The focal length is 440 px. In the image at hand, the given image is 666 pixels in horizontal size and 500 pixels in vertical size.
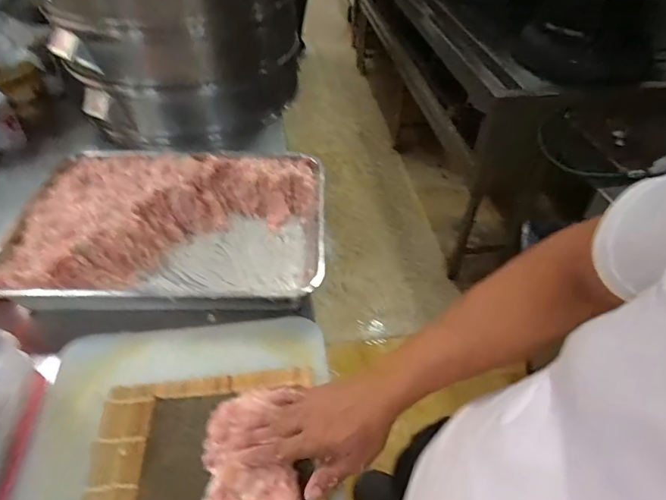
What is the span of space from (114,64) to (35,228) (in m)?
0.386

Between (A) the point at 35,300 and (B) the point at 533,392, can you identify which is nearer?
(B) the point at 533,392

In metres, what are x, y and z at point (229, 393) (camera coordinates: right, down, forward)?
(-0.127, 0.177, 0.536)

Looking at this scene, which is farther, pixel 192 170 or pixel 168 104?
pixel 168 104

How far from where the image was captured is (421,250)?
1.932 m

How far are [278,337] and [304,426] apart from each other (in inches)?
6.33

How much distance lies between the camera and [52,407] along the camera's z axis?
489 mm

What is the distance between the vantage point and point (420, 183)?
223.9 centimetres

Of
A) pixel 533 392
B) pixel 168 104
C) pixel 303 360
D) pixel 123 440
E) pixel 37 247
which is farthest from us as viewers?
pixel 168 104

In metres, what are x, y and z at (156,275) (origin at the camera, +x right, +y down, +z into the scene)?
(-0.285, 0.042, 0.703)

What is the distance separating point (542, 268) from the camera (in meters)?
0.401

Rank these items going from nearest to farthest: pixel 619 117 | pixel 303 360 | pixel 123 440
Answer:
1. pixel 123 440
2. pixel 303 360
3. pixel 619 117

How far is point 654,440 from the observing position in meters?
0.197

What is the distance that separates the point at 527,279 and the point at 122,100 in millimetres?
862

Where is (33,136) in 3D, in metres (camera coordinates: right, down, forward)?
(-0.665, -0.250, 0.966)

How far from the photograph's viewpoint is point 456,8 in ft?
6.365

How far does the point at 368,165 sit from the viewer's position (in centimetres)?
224.0

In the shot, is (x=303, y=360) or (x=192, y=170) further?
(x=192, y=170)

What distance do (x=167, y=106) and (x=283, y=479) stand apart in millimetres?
799

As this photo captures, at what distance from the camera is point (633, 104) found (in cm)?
121.4

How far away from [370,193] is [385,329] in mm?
740

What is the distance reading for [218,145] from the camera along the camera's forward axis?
1.049 m

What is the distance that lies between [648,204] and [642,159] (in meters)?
1.085
